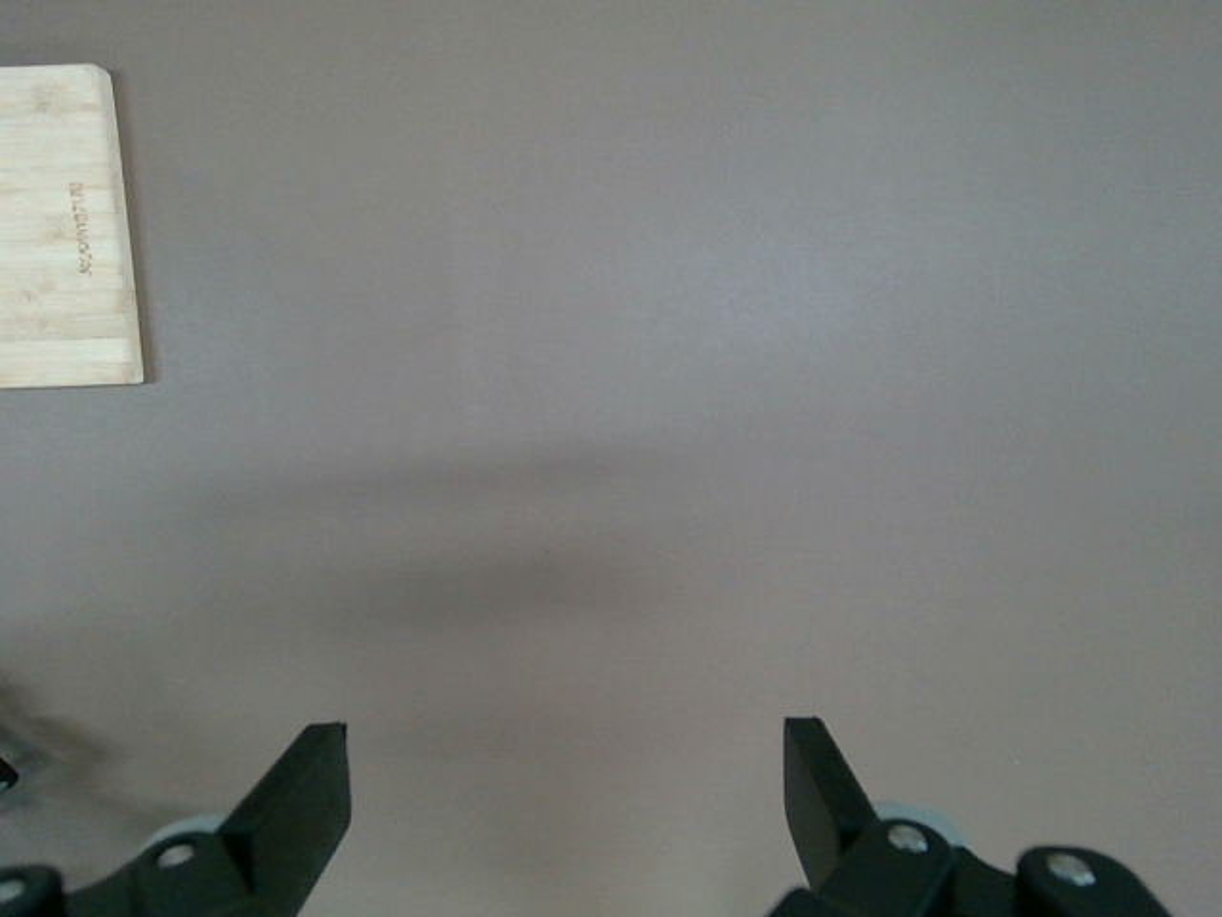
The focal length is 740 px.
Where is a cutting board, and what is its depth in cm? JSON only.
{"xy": [69, 329], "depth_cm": 58.1}
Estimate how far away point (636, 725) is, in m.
0.620
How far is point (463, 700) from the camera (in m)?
0.624
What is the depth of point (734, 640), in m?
0.606
